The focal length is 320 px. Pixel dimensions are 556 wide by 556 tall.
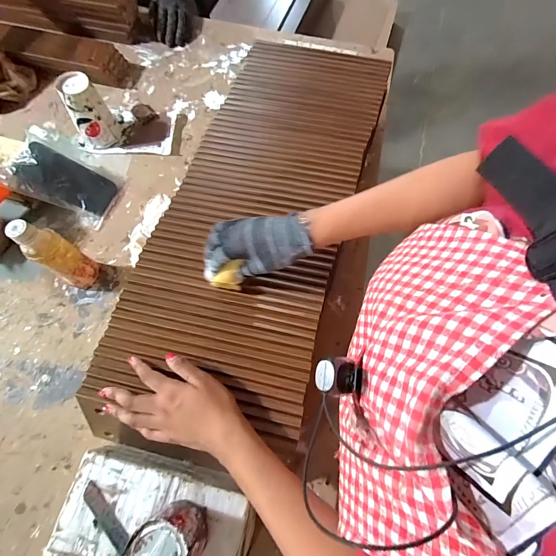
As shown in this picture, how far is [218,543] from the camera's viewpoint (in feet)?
1.202

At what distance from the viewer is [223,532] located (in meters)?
0.371

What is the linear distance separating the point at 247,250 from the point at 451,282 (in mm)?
253

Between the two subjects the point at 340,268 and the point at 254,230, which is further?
the point at 340,268

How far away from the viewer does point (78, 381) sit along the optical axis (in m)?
0.530

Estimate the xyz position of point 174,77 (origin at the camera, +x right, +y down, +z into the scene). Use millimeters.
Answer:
(-262, -506, 799)

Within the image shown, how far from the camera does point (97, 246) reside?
63.0cm

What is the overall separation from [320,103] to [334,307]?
409 mm

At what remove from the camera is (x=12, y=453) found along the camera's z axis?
19.11 inches

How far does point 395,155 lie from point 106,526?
6.932 feet

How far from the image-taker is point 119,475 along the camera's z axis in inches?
15.50

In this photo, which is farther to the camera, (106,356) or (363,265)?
(363,265)

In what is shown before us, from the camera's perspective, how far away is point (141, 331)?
1.490 feet

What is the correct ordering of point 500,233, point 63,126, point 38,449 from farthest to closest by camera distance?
point 63,126 > point 38,449 > point 500,233

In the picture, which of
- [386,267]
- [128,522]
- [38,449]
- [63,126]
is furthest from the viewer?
[63,126]

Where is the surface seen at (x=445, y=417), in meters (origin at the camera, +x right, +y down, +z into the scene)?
(0.087, 0.073, 0.164)

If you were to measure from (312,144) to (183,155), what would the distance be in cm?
30.6

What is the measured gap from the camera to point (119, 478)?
0.392m

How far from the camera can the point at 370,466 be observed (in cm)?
20.0

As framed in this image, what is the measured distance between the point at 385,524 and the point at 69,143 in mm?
891

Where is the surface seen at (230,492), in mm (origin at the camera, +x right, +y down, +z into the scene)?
(-58, 264, 388)

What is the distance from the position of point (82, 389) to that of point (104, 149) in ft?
1.800

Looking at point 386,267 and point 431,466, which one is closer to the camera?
point 431,466
